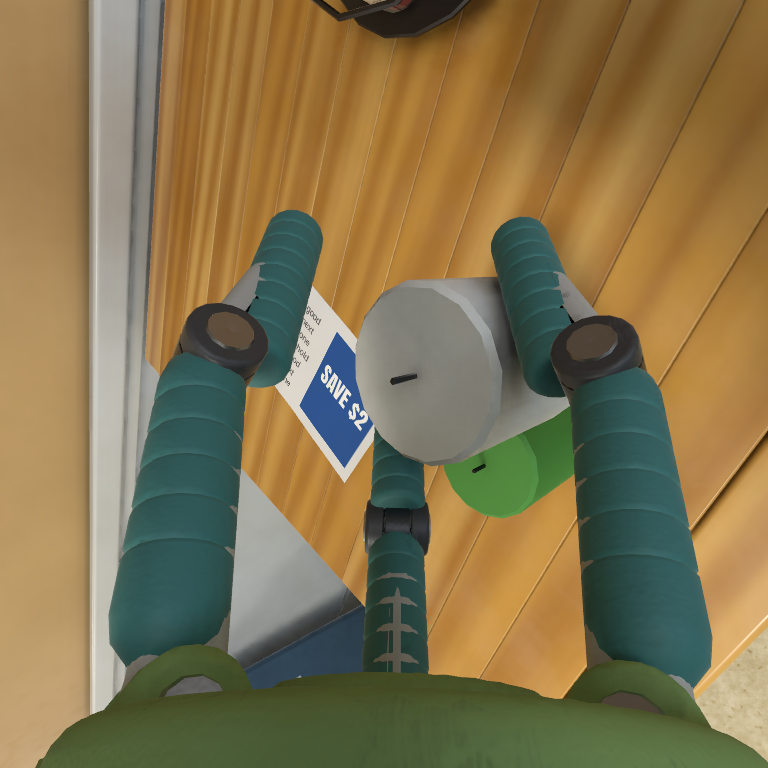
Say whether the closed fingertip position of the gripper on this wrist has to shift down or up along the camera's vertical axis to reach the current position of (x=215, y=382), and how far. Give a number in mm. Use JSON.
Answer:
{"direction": "down", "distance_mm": 17}

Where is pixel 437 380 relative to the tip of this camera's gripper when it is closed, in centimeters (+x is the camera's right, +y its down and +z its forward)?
(0.7, 1.7, -1.7)

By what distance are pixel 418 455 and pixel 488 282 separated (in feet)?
0.147

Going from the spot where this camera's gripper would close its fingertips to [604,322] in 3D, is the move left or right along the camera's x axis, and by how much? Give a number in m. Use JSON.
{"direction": "right", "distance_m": 0.032}

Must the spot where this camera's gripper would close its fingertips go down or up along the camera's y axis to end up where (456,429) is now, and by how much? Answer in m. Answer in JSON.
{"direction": "down", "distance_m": 0.027}

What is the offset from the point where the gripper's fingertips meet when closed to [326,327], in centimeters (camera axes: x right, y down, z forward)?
(-5.1, -2.8, 27.7)

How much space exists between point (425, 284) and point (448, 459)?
0.130ft

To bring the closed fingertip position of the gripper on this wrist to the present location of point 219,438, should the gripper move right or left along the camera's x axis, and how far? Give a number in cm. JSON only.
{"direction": "left", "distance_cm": 2.9}

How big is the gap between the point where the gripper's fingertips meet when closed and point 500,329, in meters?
0.031

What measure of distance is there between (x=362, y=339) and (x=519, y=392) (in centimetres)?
4.1

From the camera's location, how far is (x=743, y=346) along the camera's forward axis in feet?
0.717

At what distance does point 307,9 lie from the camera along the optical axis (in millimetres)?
362

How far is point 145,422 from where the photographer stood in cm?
80.7

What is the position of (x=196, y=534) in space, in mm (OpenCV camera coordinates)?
(-23, 19, 62)

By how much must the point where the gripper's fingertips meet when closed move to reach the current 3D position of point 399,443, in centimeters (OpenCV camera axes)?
(-0.1, 3.2, -0.5)

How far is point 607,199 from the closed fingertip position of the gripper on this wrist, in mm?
173

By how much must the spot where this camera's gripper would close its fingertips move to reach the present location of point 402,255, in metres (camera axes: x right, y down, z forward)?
(0.007, -0.069, 0.211)

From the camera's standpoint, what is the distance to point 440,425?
114mm

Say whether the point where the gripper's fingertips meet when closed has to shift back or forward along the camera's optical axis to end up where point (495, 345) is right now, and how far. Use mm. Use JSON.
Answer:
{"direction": "back", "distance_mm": 26}

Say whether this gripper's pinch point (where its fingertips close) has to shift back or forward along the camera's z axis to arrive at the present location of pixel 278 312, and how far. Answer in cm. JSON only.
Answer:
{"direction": "back", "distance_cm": 3.5}
